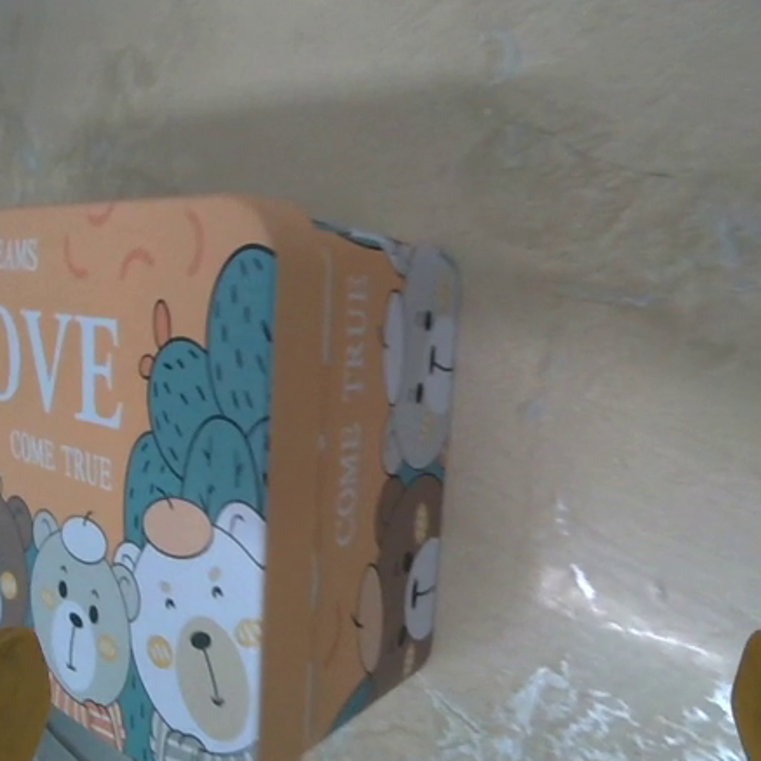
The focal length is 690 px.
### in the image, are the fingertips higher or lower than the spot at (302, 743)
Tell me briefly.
In the image, the fingertips appear higher than the spot at (302, 743).

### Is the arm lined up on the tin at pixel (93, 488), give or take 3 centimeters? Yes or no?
no

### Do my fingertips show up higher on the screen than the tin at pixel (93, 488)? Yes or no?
No.

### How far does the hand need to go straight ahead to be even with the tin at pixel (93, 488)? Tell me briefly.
Approx. 6.6 centimeters.

